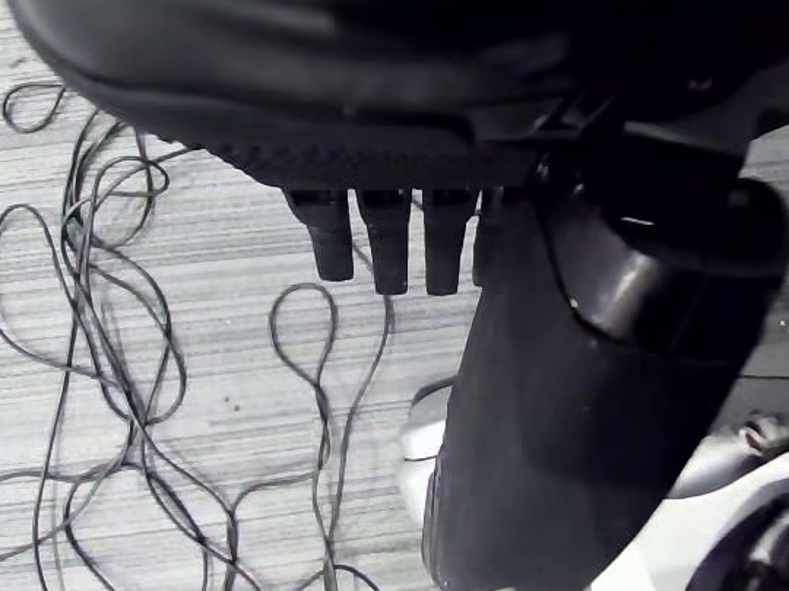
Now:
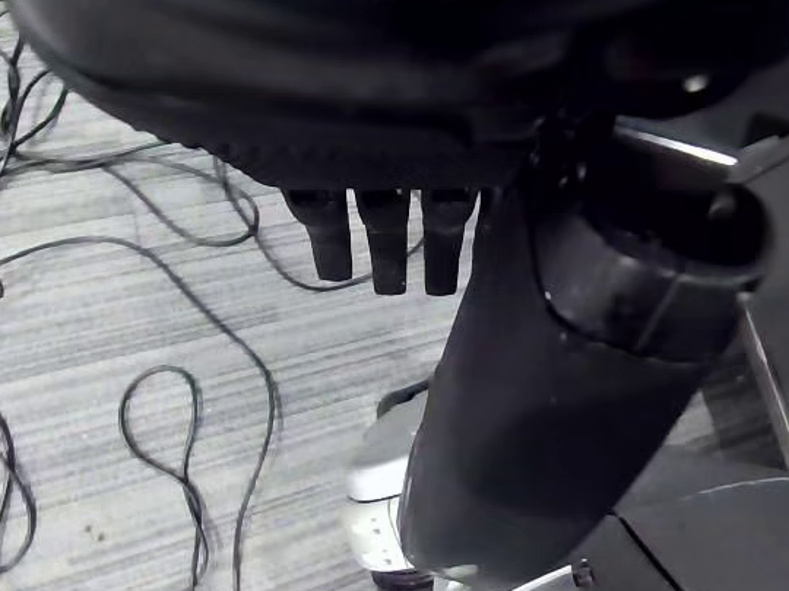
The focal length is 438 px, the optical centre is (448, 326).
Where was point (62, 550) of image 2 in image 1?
[204, 413]
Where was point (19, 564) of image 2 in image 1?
[170, 418]
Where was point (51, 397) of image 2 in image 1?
[204, 284]
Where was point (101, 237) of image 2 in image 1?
hidden
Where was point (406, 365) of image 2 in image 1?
hidden
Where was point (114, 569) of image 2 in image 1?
[246, 436]
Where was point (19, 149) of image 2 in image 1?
hidden
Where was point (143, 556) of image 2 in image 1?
[270, 430]
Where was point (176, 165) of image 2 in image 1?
hidden
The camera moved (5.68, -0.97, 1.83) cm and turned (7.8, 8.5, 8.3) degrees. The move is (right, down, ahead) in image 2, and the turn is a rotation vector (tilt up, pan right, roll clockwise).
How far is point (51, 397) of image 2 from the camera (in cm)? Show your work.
In image 1: (204, 284)
Lens distortion: small
Corrected for the turn = (204, 284) rotated by (-7.8, -8.5, -8.3) degrees = (111, 387)
Parallax in x = 111 - 51 = 60 px
Pixels from centre = 111 - 448 = -337 px
Depth = (focal length * move right - pixels from centre * move ahead) / parallax = (438 * 5.68 - (-337) * 1.83) / 60 = (2487.84 - (-616.71)) / 60 = 3104.55 / 60 = 51.7 cm
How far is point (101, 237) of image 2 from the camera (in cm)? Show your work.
In image 1: hidden, so can't triangulate
Estimated depth ≈ 56.7 cm
